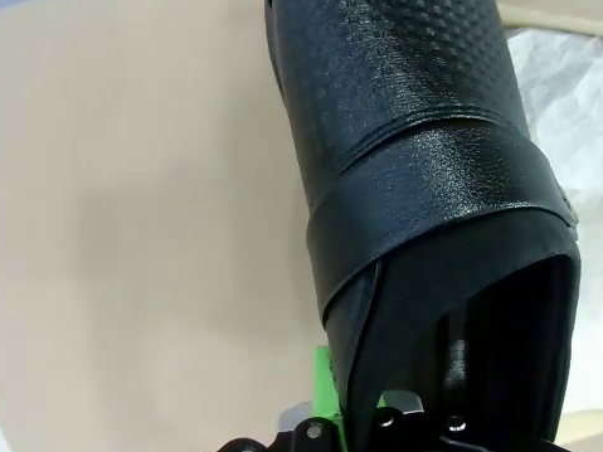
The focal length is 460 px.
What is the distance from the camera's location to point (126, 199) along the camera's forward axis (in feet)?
1.170

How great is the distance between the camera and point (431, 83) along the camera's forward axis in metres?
0.097

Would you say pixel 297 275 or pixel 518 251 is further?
pixel 297 275

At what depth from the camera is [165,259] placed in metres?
0.373

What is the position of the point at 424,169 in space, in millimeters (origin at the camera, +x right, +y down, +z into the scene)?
(25, -11, 89)

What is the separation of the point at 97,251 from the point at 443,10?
13.73 inches

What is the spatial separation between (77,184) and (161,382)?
0.202 metres

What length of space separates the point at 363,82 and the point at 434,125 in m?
0.020

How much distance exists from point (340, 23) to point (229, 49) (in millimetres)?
243

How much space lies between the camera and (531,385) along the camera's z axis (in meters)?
0.107

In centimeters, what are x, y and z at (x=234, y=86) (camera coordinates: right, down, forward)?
(-5.1, -10.6, 33.3)

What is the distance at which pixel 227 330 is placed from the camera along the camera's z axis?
395 millimetres

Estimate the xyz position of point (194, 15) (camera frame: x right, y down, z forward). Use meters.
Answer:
(-0.082, -0.159, 0.316)

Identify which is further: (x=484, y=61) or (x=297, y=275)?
(x=297, y=275)

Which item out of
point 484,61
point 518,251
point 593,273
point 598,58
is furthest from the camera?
point 593,273

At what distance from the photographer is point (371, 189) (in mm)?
94

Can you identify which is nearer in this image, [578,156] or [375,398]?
[375,398]

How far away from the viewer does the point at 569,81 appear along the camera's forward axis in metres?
0.253

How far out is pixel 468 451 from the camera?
0.291ft

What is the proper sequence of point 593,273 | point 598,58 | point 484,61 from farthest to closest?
point 593,273
point 598,58
point 484,61

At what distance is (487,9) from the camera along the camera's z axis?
0.365 feet

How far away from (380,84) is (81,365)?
1.387 feet

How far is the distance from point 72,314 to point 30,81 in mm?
213
